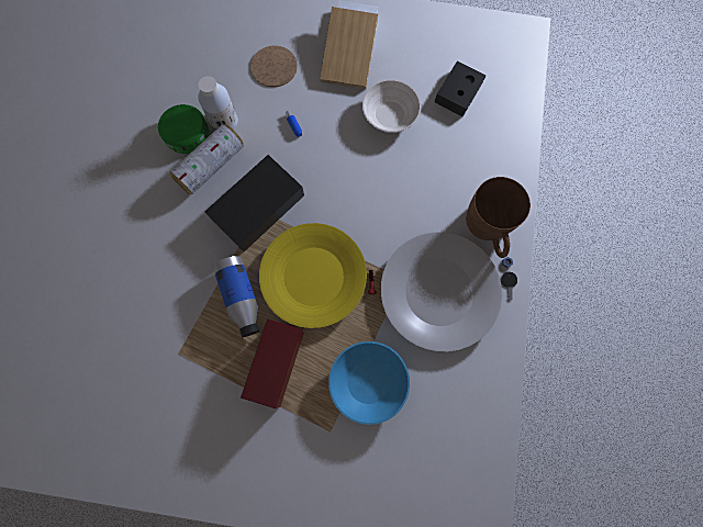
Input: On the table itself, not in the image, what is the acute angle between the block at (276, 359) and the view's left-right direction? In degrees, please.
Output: 73°
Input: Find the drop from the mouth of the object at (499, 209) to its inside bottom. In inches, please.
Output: 3.3in
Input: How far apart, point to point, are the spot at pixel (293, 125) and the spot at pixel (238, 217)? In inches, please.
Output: 8.3in
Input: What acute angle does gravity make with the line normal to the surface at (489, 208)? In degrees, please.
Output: 0°
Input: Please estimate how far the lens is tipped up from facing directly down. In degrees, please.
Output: 14°
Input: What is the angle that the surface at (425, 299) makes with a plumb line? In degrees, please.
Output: 90°
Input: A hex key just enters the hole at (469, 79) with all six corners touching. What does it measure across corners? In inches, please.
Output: 0.7in
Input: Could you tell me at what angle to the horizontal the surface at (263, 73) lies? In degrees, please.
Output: 0°
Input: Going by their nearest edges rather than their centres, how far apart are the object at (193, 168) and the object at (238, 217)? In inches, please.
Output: 2.0in
